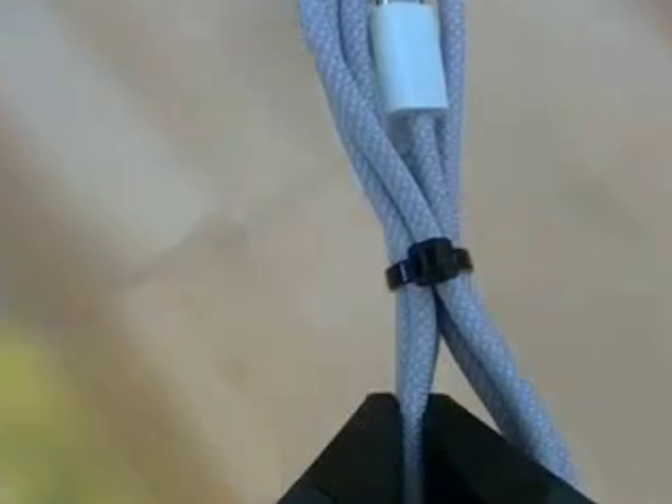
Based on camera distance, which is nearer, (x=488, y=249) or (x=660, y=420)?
(x=660, y=420)

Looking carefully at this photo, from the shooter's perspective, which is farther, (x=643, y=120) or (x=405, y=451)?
(x=643, y=120)

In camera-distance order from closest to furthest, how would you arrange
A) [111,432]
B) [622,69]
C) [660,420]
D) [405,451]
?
1. [405,451]
2. [660,420]
3. [622,69]
4. [111,432]

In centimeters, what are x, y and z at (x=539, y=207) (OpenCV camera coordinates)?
(5.8, -1.3, 19.7)

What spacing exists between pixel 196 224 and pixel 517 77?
111mm

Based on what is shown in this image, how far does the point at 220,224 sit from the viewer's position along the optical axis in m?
0.227

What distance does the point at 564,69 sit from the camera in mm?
204

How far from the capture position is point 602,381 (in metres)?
0.183

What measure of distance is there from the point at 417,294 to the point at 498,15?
145mm

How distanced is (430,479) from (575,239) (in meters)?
0.124

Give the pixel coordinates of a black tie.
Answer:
(426,266)

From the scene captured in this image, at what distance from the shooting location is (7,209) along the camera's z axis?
0.832 feet

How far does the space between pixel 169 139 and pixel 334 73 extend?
15.0 centimetres

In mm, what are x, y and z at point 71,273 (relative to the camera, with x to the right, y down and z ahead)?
(-91, 8, 240)

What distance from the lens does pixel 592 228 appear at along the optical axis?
0.192 meters

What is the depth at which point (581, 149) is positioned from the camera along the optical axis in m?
0.197

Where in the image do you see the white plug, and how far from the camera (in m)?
[400, 15], 0.102 m

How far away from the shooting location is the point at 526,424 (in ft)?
0.302

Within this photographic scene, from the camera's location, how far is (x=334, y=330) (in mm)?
208
